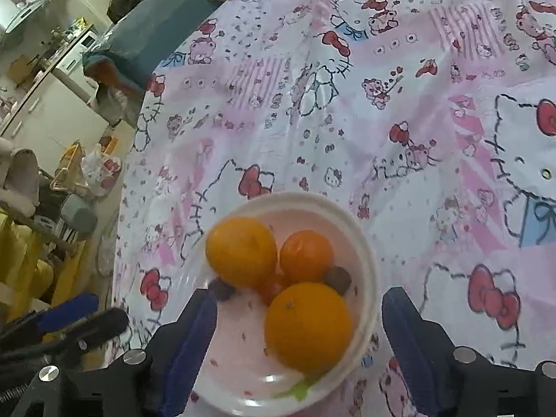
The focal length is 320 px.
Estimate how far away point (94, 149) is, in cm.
172.0
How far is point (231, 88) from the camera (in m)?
0.427
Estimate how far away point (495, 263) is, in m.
0.185
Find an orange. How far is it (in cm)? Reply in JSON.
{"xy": [307, 329], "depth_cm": 18.9}
